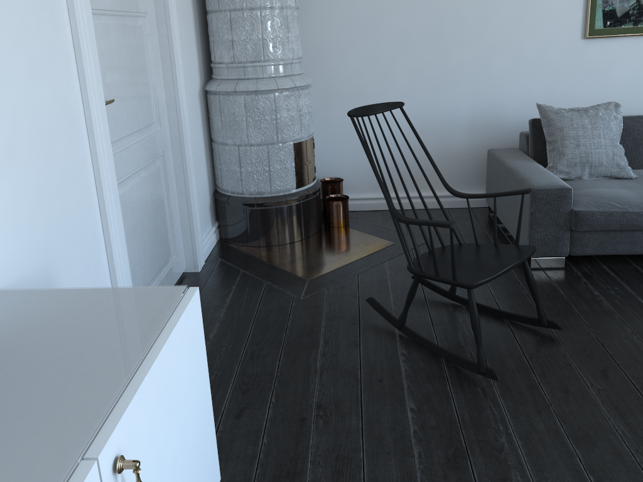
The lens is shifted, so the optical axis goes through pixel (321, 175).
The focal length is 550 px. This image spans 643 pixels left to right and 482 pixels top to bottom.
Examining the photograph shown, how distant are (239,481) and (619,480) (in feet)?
3.83

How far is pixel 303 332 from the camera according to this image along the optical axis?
258 centimetres

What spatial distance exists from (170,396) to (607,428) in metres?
1.52

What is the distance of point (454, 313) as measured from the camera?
2.69m

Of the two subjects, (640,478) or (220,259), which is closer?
(640,478)

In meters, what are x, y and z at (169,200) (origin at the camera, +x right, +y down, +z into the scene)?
(-0.84, 0.14, 3.06)

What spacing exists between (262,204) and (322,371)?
1478mm

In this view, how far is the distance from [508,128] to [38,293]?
28.5 ft

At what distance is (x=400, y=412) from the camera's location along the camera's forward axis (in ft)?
6.63

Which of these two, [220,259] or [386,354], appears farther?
[220,259]

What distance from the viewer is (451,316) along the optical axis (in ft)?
8.73

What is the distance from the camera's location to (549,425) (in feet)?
6.29

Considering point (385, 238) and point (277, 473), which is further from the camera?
point (385, 238)

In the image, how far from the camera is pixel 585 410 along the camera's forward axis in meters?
1.98

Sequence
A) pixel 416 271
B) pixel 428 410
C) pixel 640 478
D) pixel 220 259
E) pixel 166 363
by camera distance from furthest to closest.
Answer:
pixel 220 259 > pixel 416 271 > pixel 428 410 > pixel 640 478 > pixel 166 363

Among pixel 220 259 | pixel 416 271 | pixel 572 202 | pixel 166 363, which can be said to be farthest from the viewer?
pixel 220 259

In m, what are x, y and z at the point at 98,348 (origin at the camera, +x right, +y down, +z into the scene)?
(-3.76, 2.92, 9.34)

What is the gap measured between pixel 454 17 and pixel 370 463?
119 inches

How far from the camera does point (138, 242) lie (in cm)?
261

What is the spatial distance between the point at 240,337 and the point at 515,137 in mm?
2565

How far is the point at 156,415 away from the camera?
3.69 ft

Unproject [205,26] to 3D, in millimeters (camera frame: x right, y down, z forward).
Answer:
(-783, -1008, 3737)

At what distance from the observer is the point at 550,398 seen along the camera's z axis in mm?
2058
